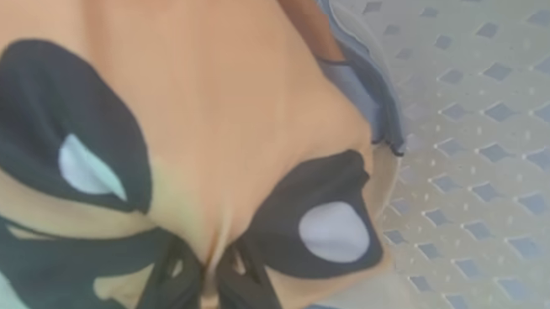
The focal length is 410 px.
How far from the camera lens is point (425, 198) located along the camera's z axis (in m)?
0.14

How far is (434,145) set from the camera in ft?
0.44

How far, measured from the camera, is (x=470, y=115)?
0.12 metres

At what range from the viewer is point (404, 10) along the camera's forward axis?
127 millimetres

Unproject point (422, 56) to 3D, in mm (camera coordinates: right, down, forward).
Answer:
(43, -29, 131)

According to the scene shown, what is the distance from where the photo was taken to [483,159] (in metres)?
0.12

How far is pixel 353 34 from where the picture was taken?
142 millimetres

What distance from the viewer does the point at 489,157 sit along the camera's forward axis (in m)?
0.12

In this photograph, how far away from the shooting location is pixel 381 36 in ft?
0.45
